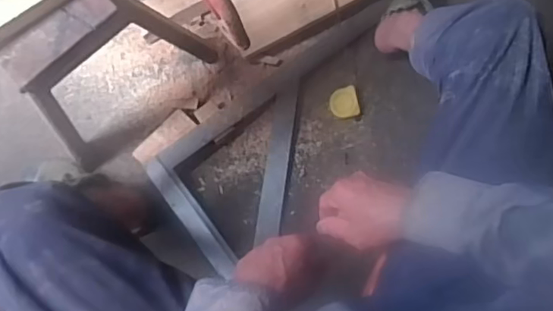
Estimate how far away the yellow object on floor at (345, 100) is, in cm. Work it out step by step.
Endpoints: (348, 85), (348, 119)
Real size ~ 6.5 cm
Size in the image = 119 - 85 = 34 px
Focal length ~ 540 px
Distance from the camera = focal length * real size / size in the image = 540 * 6.5 / 34 = 103.2 cm
